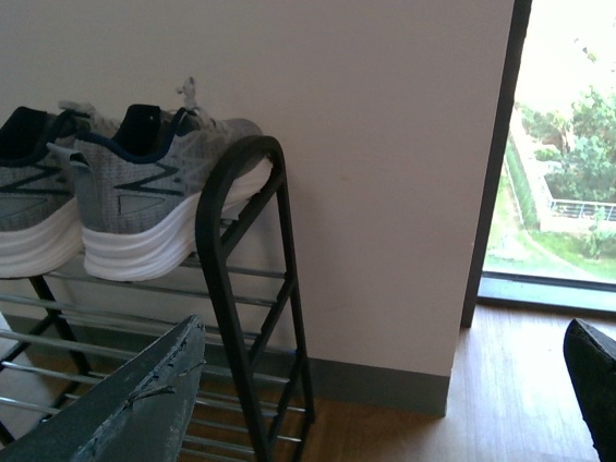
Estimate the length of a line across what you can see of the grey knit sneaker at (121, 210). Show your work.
True span ≈ 15.6 cm
Edges: (87, 270), (180, 109)
Apparent span = √((180 - 87)² + (270 - 109)²) = 186 px
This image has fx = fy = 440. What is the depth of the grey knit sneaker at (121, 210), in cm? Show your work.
Depth = focal length · true span / apparent span = 440 · 15.6 / 186 = 36.9 cm
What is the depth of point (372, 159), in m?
0.539
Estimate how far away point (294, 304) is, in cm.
65.0
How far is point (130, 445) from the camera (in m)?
0.071
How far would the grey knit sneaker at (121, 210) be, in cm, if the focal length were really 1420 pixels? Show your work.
Depth = focal length · true span / apparent span = 1420 · 15.6 / 186 = 119.1 cm
